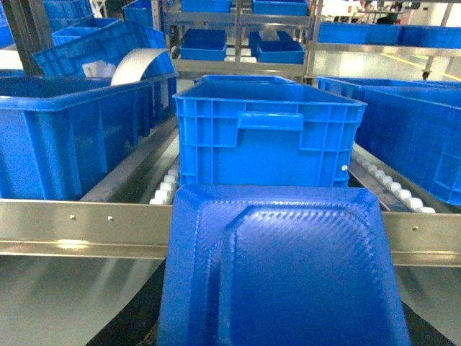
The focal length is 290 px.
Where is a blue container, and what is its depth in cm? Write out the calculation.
Position in the image: (264, 133)
Edges: (179, 131), (354, 134)
Apparent span = √((354 - 179)² + (134 - 131)²) = 175 px
Actual span ≈ 29.0 cm
Distance = focal length × actual span / apparent span = 290 × 29.0 / 175 = 48.1 cm
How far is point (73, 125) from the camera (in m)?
0.438
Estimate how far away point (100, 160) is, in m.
0.543
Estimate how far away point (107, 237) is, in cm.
45.4
